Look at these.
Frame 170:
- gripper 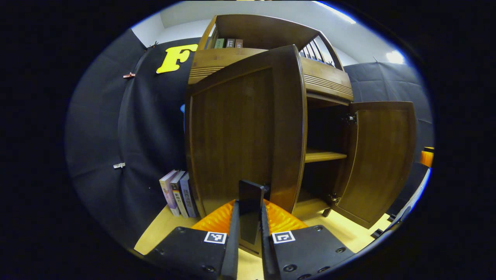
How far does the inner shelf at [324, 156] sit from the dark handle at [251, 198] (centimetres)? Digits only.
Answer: 40.0
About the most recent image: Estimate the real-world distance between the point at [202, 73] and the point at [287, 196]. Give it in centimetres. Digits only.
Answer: 35.5
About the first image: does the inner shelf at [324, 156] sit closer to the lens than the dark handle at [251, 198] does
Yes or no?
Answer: no
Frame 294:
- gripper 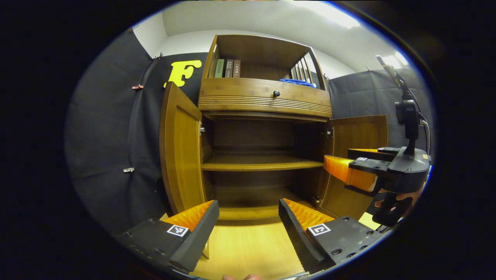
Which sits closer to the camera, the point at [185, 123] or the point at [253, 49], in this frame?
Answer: point at [185, 123]
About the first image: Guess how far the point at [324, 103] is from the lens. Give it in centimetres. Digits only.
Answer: 39.1
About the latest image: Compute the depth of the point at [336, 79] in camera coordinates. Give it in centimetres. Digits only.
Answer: 101.6
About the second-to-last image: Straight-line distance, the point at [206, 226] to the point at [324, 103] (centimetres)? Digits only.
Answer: 52.0
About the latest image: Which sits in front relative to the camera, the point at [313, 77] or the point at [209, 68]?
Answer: point at [209, 68]
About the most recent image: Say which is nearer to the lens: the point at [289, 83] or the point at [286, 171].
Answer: point at [289, 83]
